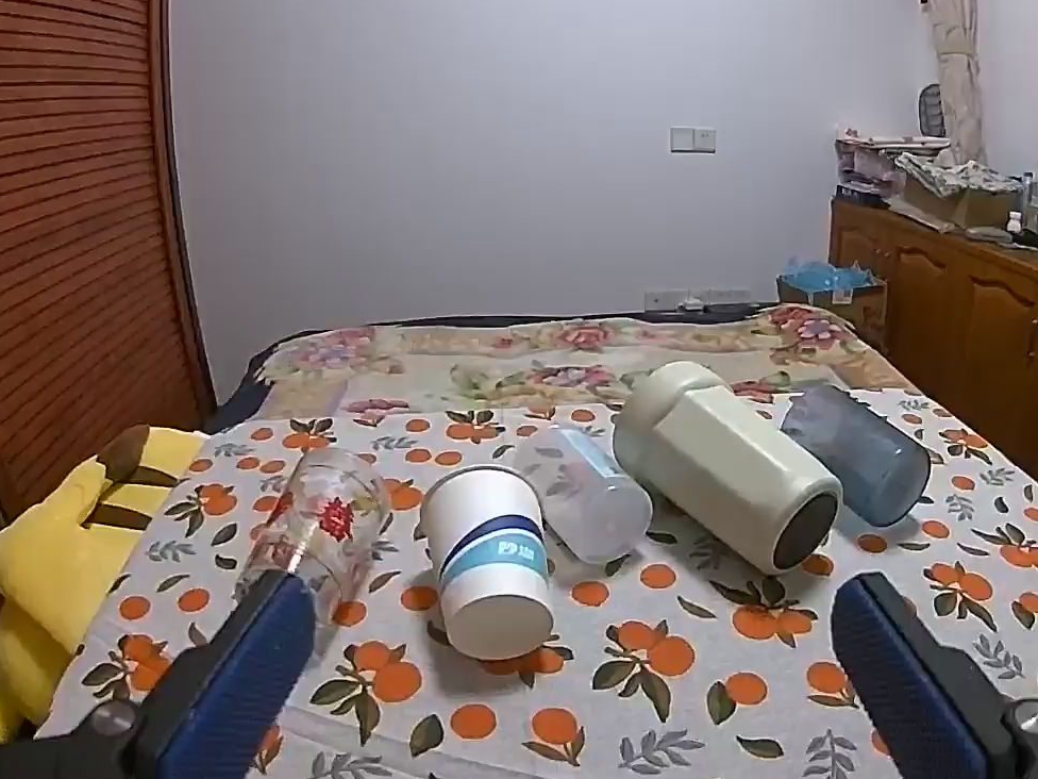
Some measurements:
Ignore everything else; how wide is the paper cup at (483, 525)? Tell me briefly.
Answer: Just about 0.055 m.
